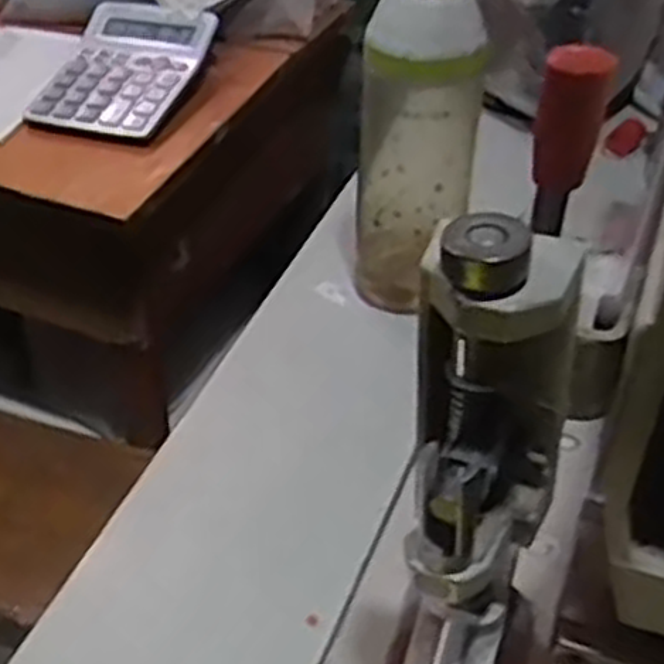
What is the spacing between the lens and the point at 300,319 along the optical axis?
0.701m

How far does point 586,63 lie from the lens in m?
0.286

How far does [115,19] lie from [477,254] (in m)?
0.815

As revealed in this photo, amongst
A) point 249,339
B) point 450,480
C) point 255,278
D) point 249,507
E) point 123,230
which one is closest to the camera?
point 450,480

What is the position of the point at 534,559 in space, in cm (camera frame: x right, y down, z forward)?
(9.4, 10.7, 48.8)

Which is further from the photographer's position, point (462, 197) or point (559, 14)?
point (559, 14)

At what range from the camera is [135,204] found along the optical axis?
0.809 meters

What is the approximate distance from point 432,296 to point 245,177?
109.2 cm

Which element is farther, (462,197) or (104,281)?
(104,281)

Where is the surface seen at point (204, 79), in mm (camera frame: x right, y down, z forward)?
(-122, -240, 967)

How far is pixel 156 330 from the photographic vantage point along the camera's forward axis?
927 millimetres

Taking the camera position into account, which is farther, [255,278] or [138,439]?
[255,278]

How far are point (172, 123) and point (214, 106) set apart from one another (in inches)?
1.78

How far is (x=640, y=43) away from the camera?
958 millimetres

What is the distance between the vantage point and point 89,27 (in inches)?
39.20

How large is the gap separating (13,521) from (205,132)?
0.407 m

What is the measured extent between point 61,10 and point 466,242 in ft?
2.933

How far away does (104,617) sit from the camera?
50.0cm

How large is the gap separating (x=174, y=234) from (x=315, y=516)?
92.5 centimetres

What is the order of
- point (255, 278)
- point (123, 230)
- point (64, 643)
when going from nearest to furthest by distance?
point (64, 643)
point (123, 230)
point (255, 278)

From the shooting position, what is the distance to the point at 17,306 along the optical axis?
39.79 inches

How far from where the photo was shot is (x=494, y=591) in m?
0.366

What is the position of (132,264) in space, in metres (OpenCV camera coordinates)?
(-0.171, -0.058, 0.861)
